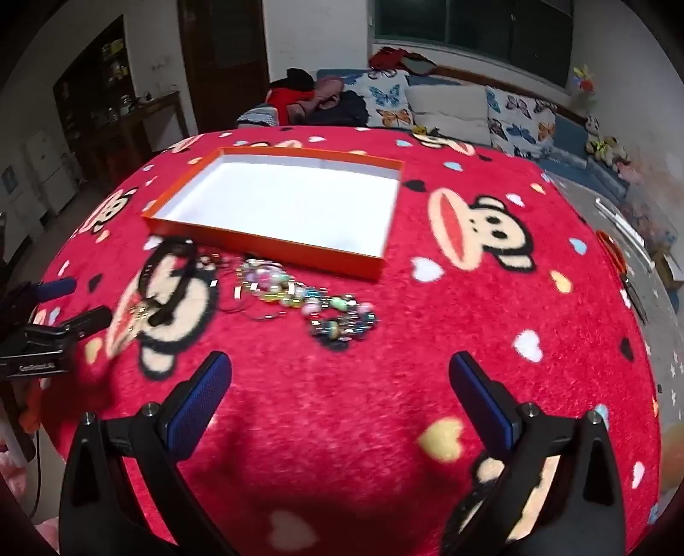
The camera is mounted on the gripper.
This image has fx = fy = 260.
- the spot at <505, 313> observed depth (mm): 216
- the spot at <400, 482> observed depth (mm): 125
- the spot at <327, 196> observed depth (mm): 331
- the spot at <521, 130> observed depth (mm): 1289
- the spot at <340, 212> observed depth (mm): 309
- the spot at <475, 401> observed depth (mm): 81
